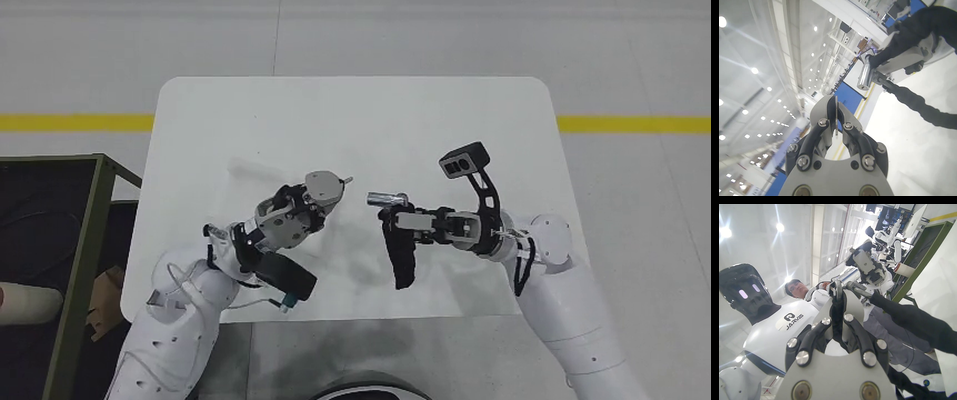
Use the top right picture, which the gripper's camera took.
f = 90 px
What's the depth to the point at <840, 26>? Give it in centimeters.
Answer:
430.8 cm
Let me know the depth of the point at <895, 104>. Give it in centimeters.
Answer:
50.4 cm
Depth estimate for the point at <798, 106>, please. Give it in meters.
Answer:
7.525 m
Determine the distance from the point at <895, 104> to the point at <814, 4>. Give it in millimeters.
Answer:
5547 mm
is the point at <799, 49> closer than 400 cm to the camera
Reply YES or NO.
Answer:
NO
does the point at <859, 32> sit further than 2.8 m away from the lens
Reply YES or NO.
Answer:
YES
